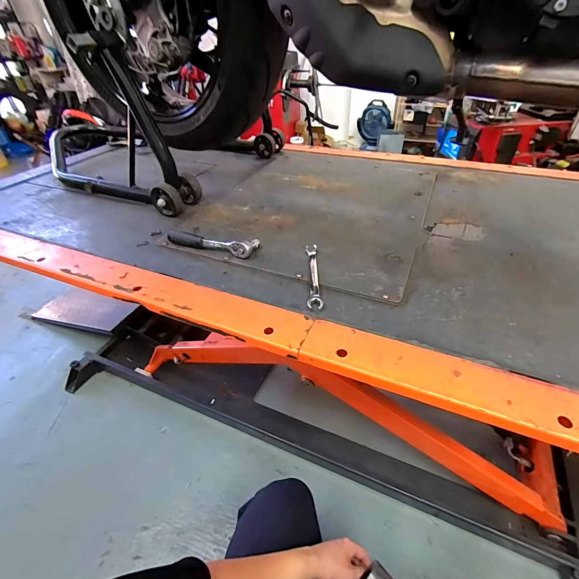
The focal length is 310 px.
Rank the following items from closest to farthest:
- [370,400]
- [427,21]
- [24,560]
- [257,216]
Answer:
[427,21]
[257,216]
[370,400]
[24,560]

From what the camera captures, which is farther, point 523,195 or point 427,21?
point 523,195

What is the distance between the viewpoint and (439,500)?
3.073 ft

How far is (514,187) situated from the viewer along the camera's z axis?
79.1 cm

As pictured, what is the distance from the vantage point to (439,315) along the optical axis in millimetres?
459

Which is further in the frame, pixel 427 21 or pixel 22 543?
pixel 22 543

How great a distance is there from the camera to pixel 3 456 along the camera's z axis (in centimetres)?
107.9

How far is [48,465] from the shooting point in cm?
108.0

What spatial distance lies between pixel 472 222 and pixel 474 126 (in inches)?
76.02

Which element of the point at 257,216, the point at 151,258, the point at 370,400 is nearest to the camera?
the point at 151,258

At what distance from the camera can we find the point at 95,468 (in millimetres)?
1104

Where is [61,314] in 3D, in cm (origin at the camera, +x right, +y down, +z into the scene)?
(-113.3, 12.2, 160.6)

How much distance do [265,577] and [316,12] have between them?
87.2cm

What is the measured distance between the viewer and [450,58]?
458 mm

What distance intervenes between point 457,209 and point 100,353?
1473mm

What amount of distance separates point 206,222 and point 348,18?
1.463 ft

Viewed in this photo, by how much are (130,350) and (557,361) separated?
4.948 feet

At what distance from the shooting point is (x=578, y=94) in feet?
1.333

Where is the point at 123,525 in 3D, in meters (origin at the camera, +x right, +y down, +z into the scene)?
(-0.525, 0.748, 1.007)

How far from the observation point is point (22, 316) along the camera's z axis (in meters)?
1.612

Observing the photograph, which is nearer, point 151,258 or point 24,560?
point 151,258

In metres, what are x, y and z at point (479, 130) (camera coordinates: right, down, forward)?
(1.302, -1.084, 2.095)

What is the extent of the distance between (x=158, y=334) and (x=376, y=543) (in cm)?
110.4
